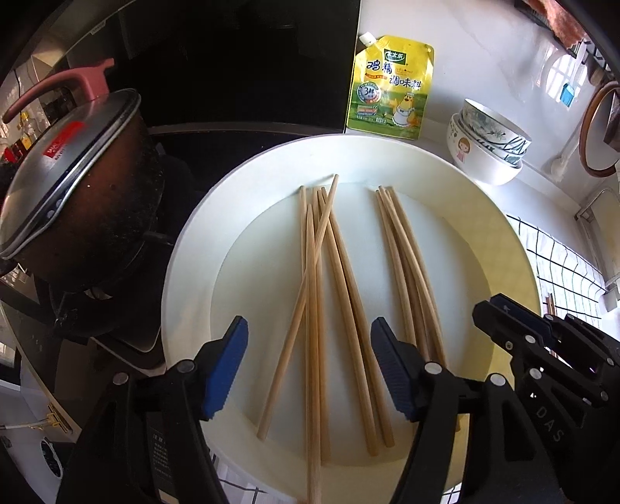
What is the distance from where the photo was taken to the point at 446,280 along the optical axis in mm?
195

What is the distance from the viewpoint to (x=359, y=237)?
0.690ft

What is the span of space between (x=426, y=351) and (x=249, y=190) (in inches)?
7.66

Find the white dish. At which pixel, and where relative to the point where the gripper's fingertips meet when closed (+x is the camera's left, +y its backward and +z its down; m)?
(186, 271), offset (0.082, -0.013, -0.027)

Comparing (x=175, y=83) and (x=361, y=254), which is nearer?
(x=361, y=254)

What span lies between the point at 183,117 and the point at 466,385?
1.612 feet

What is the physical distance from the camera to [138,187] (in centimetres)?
14.3

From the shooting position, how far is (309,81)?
0.26m

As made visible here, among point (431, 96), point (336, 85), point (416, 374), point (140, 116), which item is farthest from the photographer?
point (431, 96)

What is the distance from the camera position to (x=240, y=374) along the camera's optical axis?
154mm

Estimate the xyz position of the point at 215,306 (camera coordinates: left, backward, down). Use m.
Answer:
(0.075, -0.176, 0.037)

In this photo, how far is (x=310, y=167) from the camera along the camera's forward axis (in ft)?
0.70

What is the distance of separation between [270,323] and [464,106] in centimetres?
36.4

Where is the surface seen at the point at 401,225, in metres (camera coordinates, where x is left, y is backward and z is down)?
(-0.087, -0.211, -0.032)

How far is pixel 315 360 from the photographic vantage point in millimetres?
159

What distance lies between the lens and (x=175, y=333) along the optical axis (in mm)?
118

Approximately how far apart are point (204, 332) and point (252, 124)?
1.052 ft

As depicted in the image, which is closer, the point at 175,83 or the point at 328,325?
the point at 328,325
